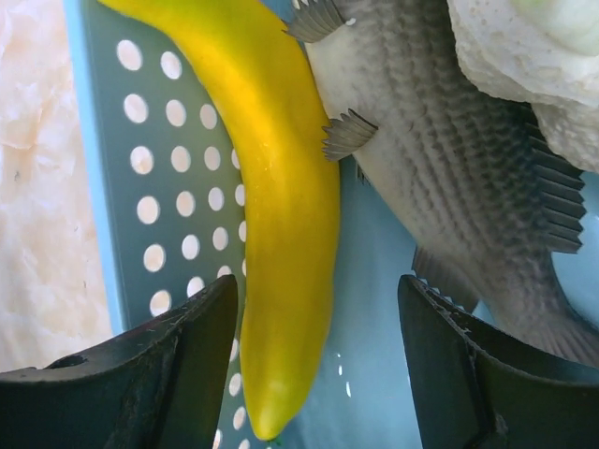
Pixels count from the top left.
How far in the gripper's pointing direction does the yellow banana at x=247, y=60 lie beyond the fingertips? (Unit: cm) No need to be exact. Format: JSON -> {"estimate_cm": 4}
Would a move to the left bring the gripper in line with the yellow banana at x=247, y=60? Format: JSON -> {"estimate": true}
